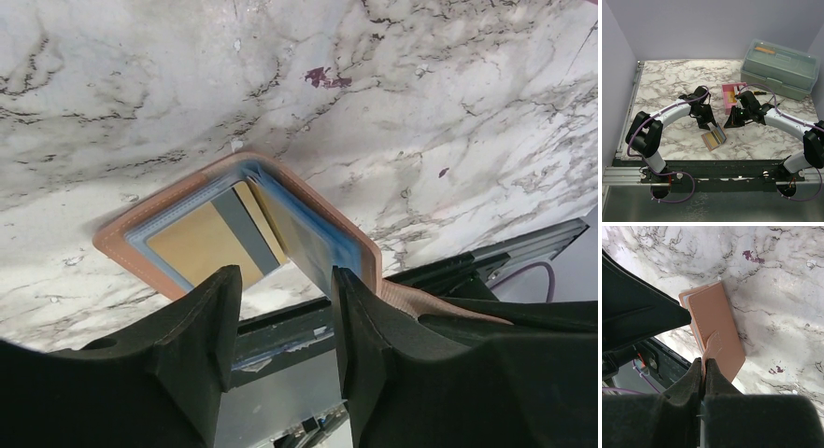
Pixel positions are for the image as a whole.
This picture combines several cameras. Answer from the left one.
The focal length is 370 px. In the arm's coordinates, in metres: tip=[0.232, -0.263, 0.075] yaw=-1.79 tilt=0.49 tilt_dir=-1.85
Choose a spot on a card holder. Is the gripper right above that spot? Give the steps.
Card holder: pixel (131, 245)
Going straight down, the gripper lands at: (235, 190)
Error right in the image ≈ -0.055 m
Error up in the image ≈ -0.012 m
Image right, in the arm's axes = (cos(yaw), sin(yaw)) = (cos(-1.79), sin(-1.79)) = (-0.217, -0.976)
Image up, in the arm's axes = (-sin(yaw), cos(yaw)) = (0.976, -0.217)
Move = error right × image right + error up × image up = -0.055 × (-0.217, -0.976) + (-0.012) × (0.976, -0.217) = (0.000, 0.056) m
Goal = tip + move = (0.232, -0.263) + (0.000, 0.056) = (0.232, -0.207) m
Length of the move = √(0.000² + 0.056²) = 0.056 m
Lined up (within 0.02 m)? 0.056 ≥ 0.02, so no
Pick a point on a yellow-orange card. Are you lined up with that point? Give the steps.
Yellow-orange card: pixel (196, 245)
Going straight down, the gripper lands at: (235, 190)
Error right in the image ≈ -0.027 m
Error up in the image ≈ -0.029 m
Image right, in the arm's axes = (cos(yaw), sin(yaw)) = (cos(-1.79), sin(-1.79)) = (-0.217, -0.976)
Image up, in the arm's axes = (-sin(yaw), cos(yaw)) = (0.976, -0.217)
Move = error right × image right + error up × image up = -0.027 × (-0.217, -0.976) + (-0.029) × (0.976, -0.217) = (-0.022, 0.033) m
Goal = tip + move = (0.232, -0.263) + (-0.022, 0.033) = (0.210, -0.230) m
Length of the move = √((-0.022)² + 0.033²) = 0.040 m
Lined up (within 0.02 m)? 0.040 ≥ 0.02, so no
